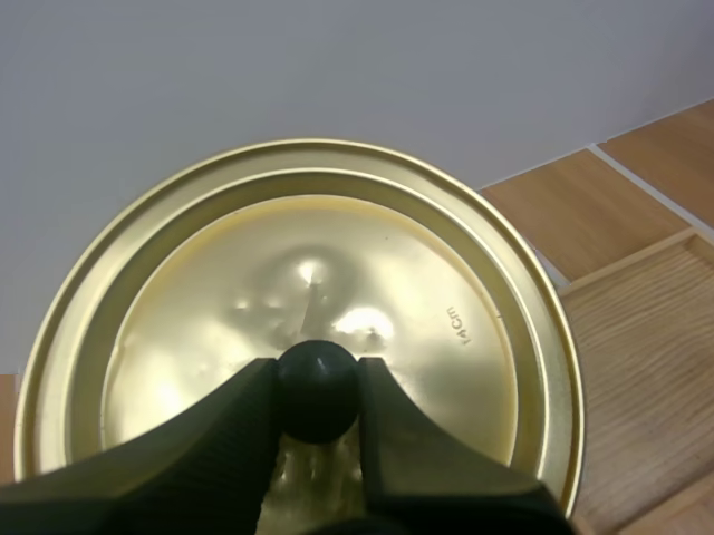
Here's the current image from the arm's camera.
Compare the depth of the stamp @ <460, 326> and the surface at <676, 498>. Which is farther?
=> the surface at <676, 498>
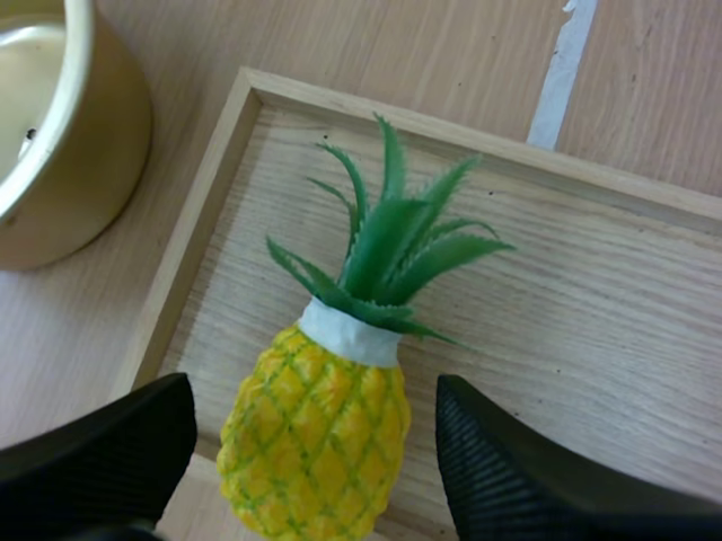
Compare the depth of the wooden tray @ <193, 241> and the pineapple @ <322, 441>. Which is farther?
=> the wooden tray
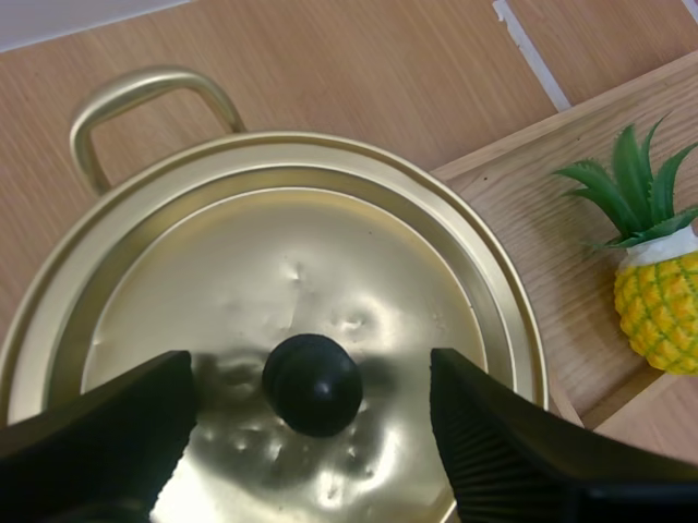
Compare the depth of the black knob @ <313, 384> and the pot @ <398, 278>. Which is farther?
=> the pot
